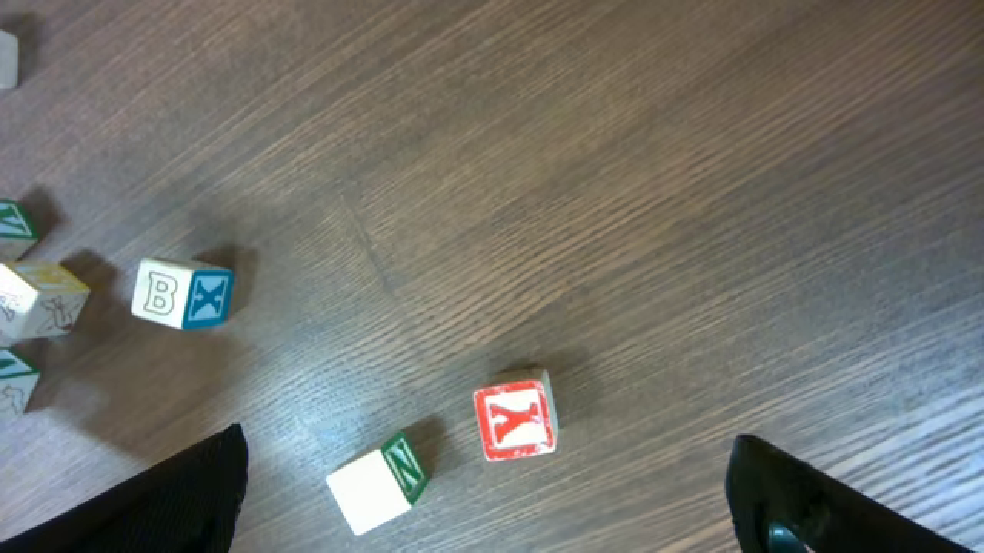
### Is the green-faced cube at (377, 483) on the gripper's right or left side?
From the hand's current position, the green-faced cube at (377, 483) is to the left.

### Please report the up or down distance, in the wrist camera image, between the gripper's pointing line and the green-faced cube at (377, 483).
In the end effector frame, the vertical misalignment between the approach axis and the green-faced cube at (377, 483) is 10.2 centimetres down.

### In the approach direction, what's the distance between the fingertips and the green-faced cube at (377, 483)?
Along where the gripper points, the separation between its tips and the green-faced cube at (377, 483) is 8.8 centimetres.

